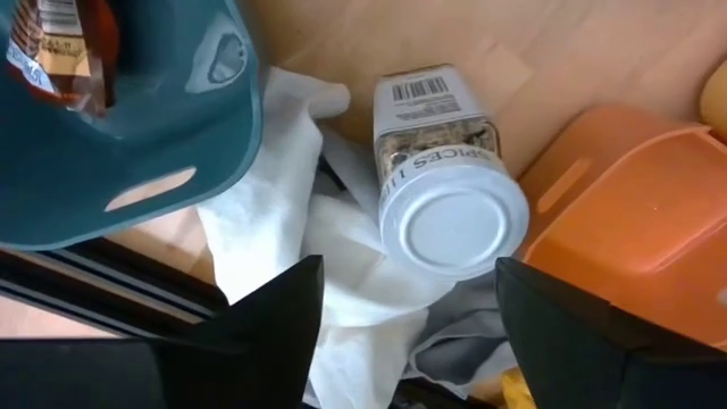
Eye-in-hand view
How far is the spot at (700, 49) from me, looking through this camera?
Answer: It's about 18.0 centimeters away.
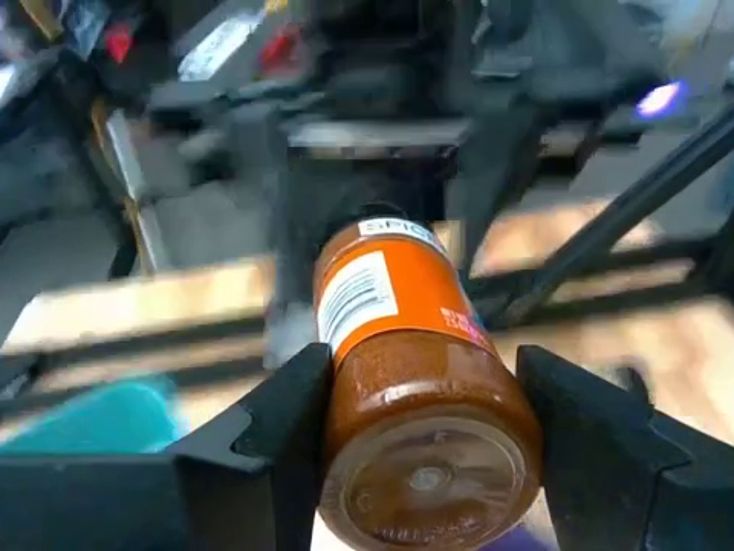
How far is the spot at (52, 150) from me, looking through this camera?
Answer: It's about 272.7 centimeters away.
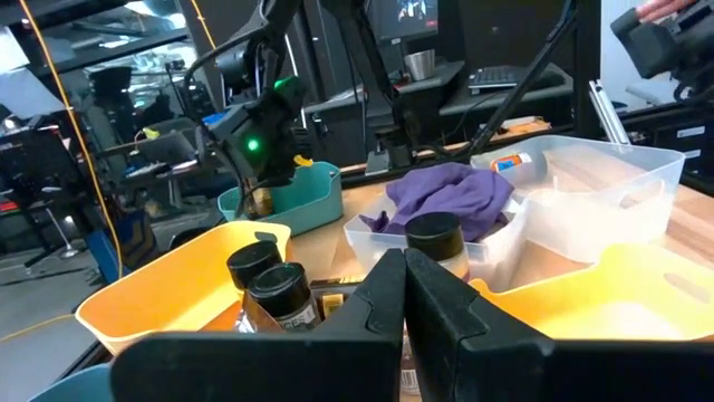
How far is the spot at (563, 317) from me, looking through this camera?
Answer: It's about 30.1 centimeters away.
